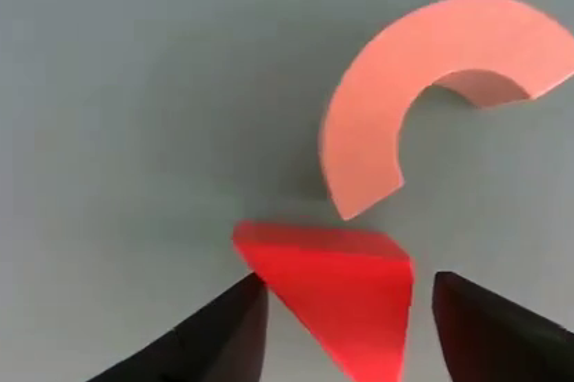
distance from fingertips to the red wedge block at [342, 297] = 14 millimetres
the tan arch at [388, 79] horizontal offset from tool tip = right: 3 millimetres
